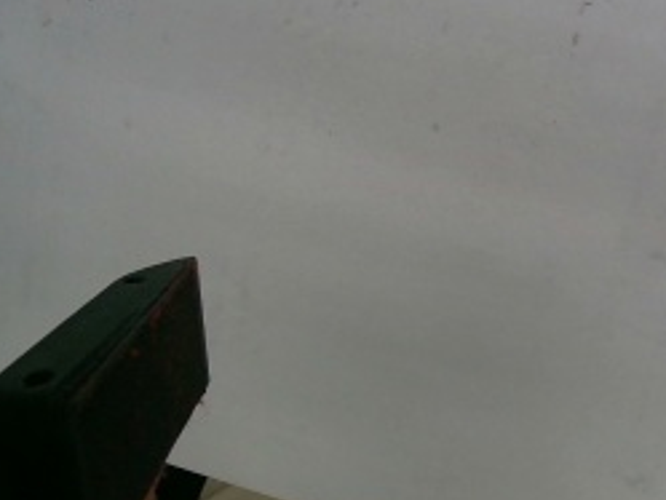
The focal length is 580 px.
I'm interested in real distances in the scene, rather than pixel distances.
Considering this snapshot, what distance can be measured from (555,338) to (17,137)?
0.24m

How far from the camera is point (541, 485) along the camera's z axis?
8.93 inches

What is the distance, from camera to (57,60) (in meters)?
0.25

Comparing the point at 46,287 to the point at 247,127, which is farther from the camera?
the point at 46,287

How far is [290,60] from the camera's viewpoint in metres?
0.23

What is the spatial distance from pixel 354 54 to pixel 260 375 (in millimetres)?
136

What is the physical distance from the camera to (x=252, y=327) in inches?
9.76

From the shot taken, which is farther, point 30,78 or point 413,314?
point 30,78

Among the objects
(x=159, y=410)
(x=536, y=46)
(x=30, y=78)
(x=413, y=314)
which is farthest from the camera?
(x=30, y=78)

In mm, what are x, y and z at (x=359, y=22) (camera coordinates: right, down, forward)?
(10, -86, 219)

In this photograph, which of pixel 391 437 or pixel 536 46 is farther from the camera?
pixel 391 437

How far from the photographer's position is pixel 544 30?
20.3 cm

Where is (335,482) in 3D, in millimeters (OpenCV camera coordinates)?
(2, 100, 249)

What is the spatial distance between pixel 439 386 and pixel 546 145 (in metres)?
0.10

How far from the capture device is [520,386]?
223 mm

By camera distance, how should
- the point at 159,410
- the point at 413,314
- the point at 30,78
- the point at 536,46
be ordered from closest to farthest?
1. the point at 159,410
2. the point at 536,46
3. the point at 413,314
4. the point at 30,78

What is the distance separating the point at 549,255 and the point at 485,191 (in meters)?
0.04

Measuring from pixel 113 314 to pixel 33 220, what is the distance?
0.21 meters

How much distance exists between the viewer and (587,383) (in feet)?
0.71

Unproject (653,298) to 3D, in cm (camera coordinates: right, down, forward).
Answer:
(12.0, 1.8, 20.6)

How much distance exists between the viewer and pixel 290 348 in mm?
245

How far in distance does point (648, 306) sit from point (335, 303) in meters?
0.12

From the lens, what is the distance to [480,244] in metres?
0.22
